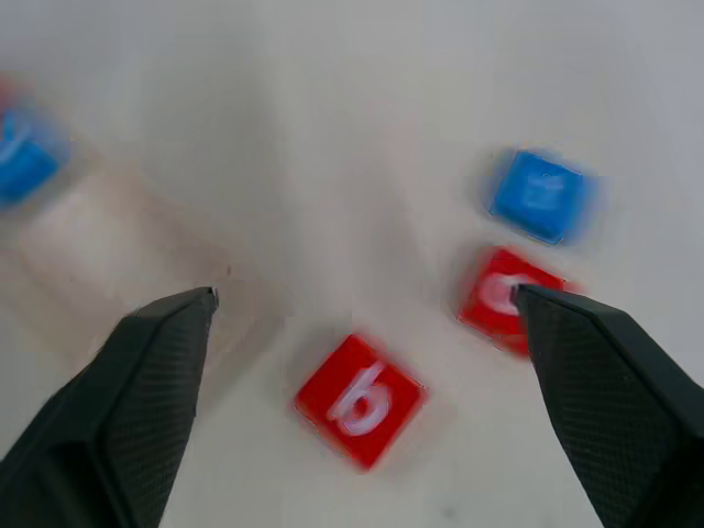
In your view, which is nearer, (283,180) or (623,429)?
(623,429)

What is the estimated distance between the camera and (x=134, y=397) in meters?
0.06

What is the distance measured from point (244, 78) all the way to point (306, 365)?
5.33 inches

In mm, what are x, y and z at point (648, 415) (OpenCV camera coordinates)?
(43, 21, 61)

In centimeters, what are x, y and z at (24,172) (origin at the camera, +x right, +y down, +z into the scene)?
(-12.9, -3.7, 17.3)

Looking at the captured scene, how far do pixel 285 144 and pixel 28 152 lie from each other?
10.4cm

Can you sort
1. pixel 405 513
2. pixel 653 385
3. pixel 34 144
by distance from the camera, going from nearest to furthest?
pixel 653 385, pixel 405 513, pixel 34 144

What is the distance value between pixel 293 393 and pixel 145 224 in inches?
3.50

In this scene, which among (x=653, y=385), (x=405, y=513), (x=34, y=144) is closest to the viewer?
(x=653, y=385)

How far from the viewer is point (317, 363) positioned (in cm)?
14.7

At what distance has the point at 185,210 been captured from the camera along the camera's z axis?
0.565 feet

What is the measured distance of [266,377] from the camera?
0.15 meters

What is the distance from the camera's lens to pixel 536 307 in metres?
0.09

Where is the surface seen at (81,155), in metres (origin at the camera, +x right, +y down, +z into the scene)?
(-0.112, -0.046, 0.182)

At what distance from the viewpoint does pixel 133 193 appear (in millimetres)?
176

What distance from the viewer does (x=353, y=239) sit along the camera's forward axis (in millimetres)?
167

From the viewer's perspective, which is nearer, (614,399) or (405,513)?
(614,399)

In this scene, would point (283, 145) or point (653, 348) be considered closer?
point (653, 348)

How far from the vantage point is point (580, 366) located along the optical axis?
0.08 m

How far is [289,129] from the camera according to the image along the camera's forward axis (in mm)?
188

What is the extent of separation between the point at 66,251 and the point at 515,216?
17.5cm

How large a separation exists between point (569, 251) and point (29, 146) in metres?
0.22
